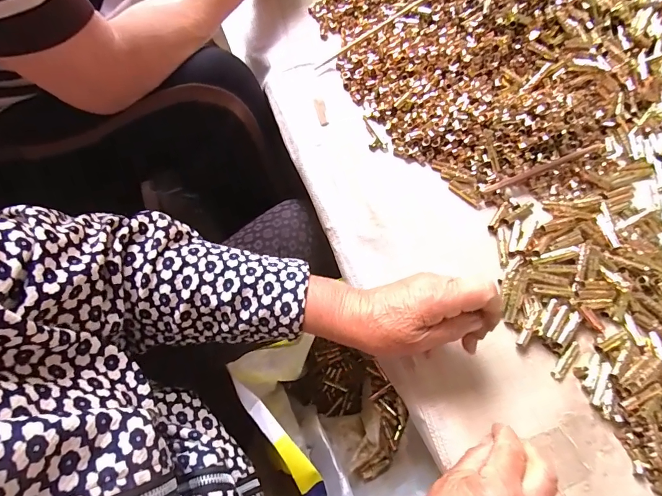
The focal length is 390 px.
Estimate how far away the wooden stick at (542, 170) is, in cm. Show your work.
Edge pixels: (482, 192), (603, 144)
Real span ≈ 14.8 cm
Apparent span = √((603 − 482)² + (192 − 144)²) = 130 px
Depth = focal length × real span / apparent span = 390 × 14.8 / 130 = 44.4 cm
